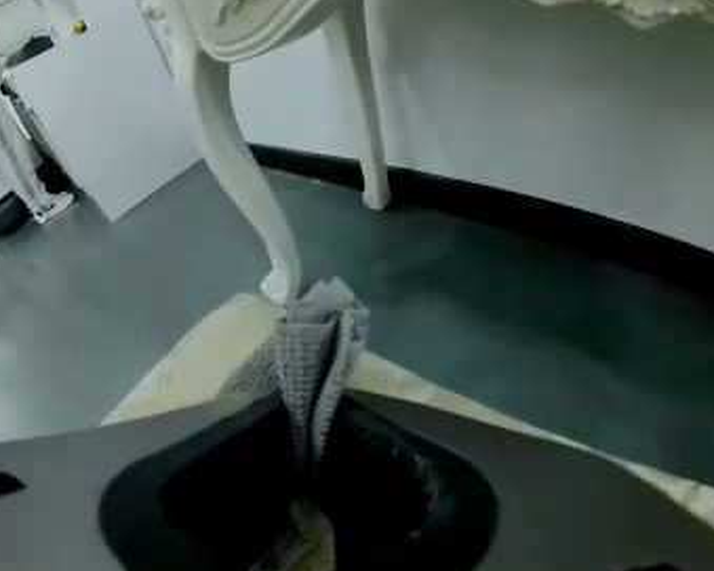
Q1. Roughly how far is the spot at (106, 93) from the spot at (230, 260) in the actual scene?
A1. Close to 923 mm.

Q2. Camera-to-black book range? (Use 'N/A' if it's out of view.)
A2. N/A

Q3. Estimate the camera's range to the spot at (498, 154).
A3. Looks like 609 mm.

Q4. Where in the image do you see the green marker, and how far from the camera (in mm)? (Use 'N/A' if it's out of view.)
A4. N/A

Q5. Give a pixel on a grey cloth, and its distance along the optical axis in mm. (Use 'N/A' if it's out of view.)
A5. (321, 331), 109 mm

